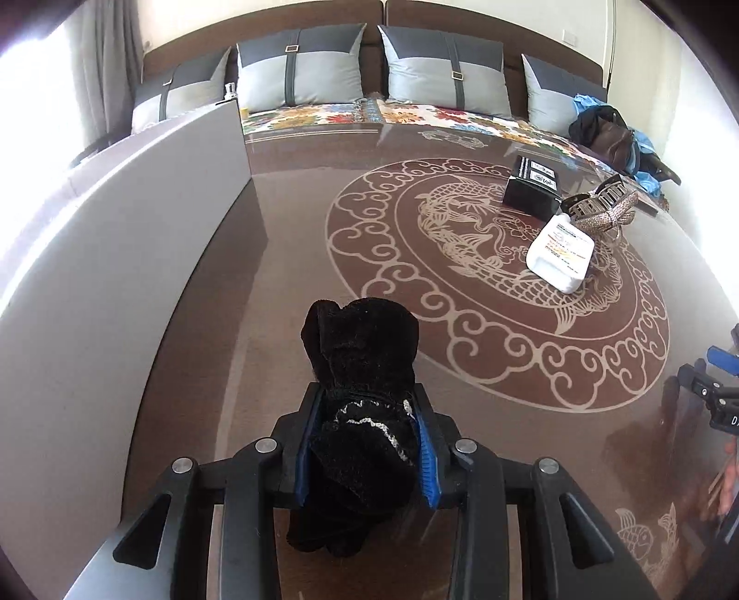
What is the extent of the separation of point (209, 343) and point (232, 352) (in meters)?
0.018

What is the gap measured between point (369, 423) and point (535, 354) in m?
0.114

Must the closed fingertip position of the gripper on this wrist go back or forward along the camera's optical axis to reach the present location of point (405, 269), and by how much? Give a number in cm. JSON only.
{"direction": "forward", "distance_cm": 5.2}

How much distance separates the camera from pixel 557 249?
17.9 cm

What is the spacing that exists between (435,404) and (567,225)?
21.0 centimetres

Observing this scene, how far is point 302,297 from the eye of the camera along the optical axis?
169mm

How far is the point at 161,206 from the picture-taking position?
137mm

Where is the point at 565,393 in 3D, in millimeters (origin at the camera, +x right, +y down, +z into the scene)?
(114, 41, 126)

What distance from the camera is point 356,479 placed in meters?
0.078

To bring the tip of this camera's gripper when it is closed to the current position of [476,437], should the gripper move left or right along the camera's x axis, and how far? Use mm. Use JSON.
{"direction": "right", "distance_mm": 53}

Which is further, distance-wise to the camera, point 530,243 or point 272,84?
point 272,84

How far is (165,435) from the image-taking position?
0.114 m

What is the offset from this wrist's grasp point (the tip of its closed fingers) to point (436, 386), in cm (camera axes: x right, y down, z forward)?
(3.7, -0.3, 0.3)

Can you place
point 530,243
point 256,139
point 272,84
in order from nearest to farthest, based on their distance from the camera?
point 530,243
point 256,139
point 272,84

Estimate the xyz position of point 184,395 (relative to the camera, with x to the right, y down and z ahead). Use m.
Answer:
(-0.095, 0.040, 0.128)

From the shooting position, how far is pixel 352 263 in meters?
0.186

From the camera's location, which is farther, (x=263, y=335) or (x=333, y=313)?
(x=263, y=335)

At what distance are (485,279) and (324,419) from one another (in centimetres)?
14.0

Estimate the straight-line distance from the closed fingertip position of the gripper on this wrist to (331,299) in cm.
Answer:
6.2

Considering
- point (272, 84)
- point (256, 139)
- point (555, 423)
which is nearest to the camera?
point (555, 423)

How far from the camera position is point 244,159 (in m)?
0.256

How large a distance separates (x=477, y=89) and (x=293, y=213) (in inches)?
46.84

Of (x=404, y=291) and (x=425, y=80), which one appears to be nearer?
(x=404, y=291)

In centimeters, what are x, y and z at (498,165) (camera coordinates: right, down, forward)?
(18.8, -21.3, 31.6)

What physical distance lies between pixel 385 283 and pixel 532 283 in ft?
0.354

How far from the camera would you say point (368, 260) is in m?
0.188

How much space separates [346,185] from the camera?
25.8 cm
